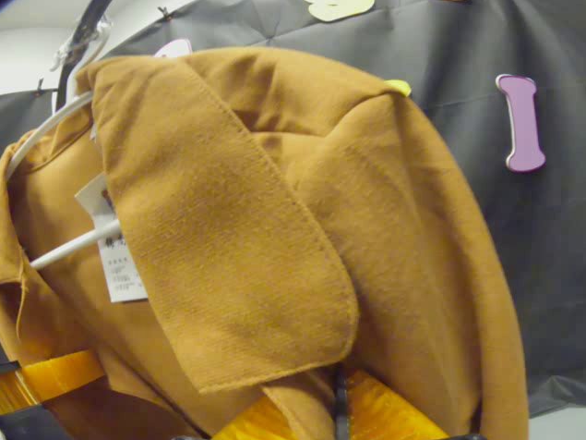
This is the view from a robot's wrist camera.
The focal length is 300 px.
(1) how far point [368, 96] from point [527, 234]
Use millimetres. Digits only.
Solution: 754
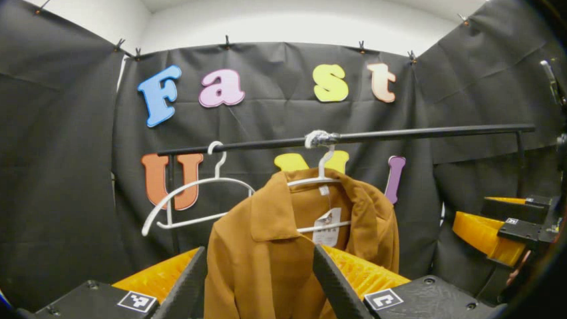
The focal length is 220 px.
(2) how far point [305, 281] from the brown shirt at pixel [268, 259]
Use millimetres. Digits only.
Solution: 82
